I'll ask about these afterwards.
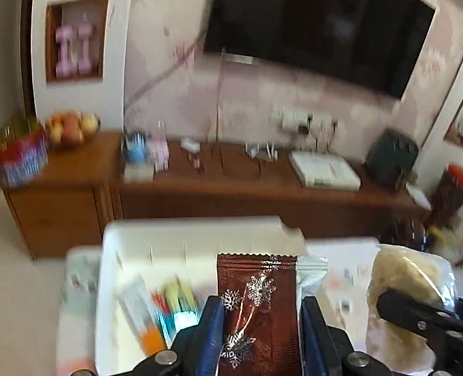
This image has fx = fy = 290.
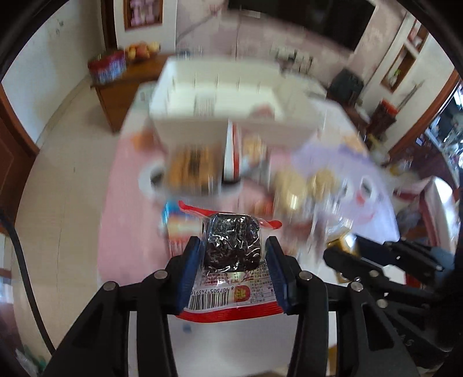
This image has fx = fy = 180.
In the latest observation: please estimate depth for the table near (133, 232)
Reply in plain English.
Looks like 23.5 cm.
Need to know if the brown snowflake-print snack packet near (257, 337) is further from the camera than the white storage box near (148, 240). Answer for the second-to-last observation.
no
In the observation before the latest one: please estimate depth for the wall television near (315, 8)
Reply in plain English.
That's 103.9 cm.
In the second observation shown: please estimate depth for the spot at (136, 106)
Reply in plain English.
Somewhere near 35.0 cm.
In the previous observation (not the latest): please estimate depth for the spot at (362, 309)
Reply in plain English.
Its depth is about 44.6 cm.
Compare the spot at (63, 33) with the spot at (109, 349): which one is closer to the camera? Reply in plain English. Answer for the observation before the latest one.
Closer: the spot at (109, 349)
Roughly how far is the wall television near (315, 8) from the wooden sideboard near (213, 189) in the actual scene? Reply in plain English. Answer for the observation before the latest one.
The distance is about 92.1 cm.
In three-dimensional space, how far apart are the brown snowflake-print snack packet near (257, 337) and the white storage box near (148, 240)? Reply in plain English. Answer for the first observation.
Roughly 37.2 cm.
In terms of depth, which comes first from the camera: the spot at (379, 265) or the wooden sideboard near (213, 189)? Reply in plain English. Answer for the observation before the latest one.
The spot at (379, 265), I think.
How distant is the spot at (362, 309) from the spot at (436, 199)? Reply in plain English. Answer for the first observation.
Around 152.7 cm, point to point.
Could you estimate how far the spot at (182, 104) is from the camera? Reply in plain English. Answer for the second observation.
36.1 cm, roughly.
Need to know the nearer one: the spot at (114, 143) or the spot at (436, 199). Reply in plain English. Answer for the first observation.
Should be the spot at (114, 143).
